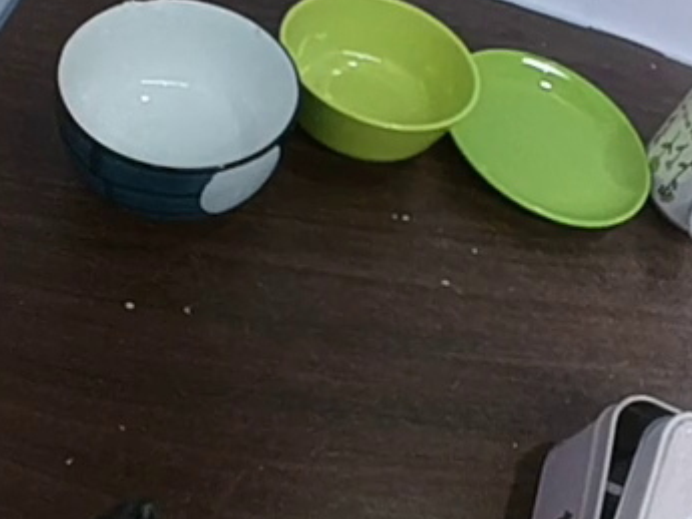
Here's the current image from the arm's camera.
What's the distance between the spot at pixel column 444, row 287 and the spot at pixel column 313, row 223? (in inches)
approximately 2.9 inches
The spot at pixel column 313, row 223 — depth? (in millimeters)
approximately 341 millimeters
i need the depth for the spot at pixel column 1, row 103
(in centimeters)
approximately 32.9 centimeters
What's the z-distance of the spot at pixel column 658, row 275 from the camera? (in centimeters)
approximately 38.7 centimeters
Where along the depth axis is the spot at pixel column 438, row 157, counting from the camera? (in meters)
approximately 0.392 meters
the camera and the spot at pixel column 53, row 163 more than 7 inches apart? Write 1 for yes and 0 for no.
1
